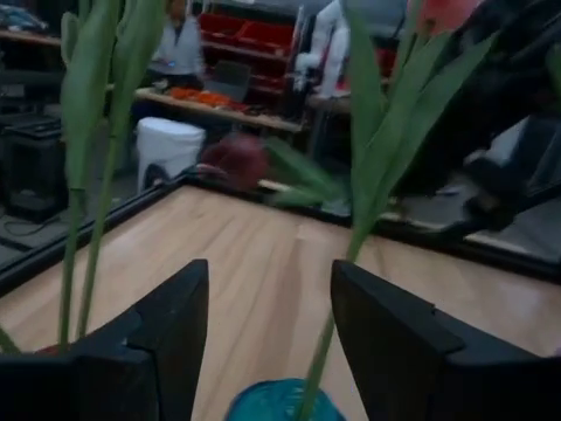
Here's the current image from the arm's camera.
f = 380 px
From the gripper's fingertips, is the blue vase @ (268,402) farther than 26cm away in a straight line?
(A) No (B) Yes
Answer: (A)
Considering only the image's vertical axis, to reach the stem @ (76,193), which way does the blue vase @ (268,402) need to move?
(A) up (B) down
Answer: (A)
In the picture, would the blue vase @ (268,402) be moved right or left to get to the stem @ (76,193)?
(A) right (B) left
Answer: (B)
